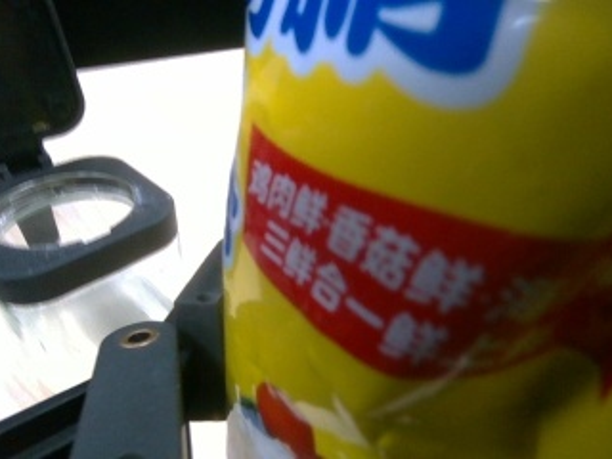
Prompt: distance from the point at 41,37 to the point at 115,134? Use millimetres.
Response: 233 millimetres

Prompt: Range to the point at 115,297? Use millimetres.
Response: 250 millimetres

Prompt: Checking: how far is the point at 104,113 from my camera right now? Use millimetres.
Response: 453 millimetres

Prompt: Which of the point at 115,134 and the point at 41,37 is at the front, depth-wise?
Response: The point at 41,37

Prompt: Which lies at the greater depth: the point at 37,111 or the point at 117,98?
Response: The point at 117,98

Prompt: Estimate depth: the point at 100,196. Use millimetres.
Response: 203 millimetres

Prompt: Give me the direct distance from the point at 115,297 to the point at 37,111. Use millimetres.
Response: 107 millimetres

